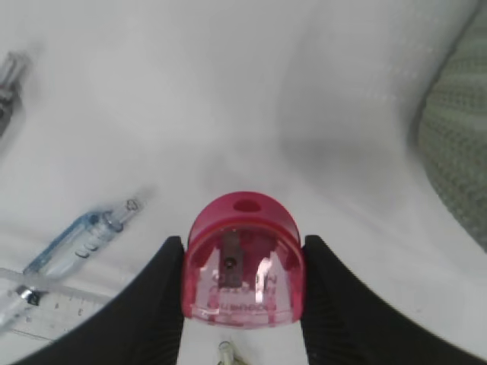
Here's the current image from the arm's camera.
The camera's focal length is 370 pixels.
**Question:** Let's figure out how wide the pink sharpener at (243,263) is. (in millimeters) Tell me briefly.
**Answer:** The pink sharpener at (243,263) has a width of 32 mm.

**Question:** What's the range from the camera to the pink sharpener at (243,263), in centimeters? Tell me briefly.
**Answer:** Looking through the camera, the pink sharpener at (243,263) is about 10 cm away.

